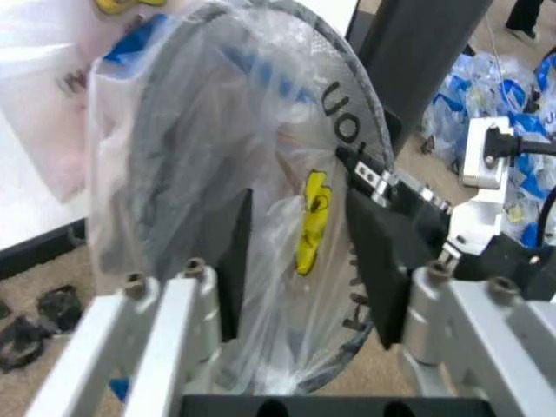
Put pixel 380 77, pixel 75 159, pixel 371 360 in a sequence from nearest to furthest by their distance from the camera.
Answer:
pixel 75 159 → pixel 371 360 → pixel 380 77

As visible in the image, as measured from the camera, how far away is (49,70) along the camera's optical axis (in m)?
0.282

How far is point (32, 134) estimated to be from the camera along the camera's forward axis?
304mm

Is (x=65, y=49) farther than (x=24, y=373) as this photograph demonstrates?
No

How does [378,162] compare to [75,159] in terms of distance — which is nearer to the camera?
[378,162]

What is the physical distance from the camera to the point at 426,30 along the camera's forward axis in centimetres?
64.3

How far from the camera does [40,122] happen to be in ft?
0.992

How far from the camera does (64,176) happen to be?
1.154ft

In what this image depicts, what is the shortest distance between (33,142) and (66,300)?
244mm

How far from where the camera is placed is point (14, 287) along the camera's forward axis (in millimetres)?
454

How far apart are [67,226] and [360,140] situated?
1.595 feet

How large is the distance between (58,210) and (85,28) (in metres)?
0.266

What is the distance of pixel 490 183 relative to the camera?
21.5 centimetres

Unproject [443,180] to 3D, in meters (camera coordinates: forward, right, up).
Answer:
(0.964, 0.573, 0.077)

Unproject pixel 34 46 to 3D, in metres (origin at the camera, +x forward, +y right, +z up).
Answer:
(0.266, -0.230, 0.117)

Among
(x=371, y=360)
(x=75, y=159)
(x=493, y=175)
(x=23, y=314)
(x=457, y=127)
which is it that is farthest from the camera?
(x=457, y=127)

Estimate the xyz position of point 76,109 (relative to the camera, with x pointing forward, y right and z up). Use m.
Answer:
(0.318, -0.228, 0.086)

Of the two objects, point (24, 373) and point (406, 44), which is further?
point (406, 44)

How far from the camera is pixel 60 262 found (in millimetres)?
490

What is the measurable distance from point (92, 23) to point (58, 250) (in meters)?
0.339

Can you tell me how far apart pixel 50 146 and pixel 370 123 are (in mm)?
356

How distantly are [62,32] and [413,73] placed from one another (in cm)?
70.6

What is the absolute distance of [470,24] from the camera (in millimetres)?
612
